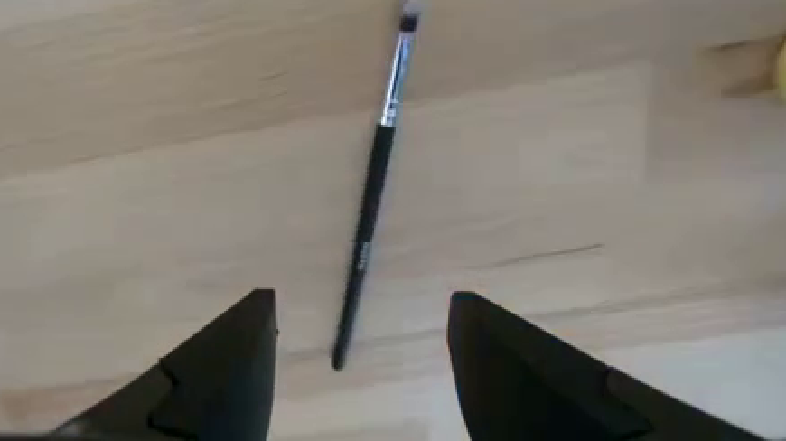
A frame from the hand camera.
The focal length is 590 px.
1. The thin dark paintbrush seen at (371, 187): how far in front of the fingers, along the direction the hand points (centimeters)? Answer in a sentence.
Looking down the gripper's axis, the fingertips are behind the thin dark paintbrush seen at (371, 187) by 10.3 centimeters.
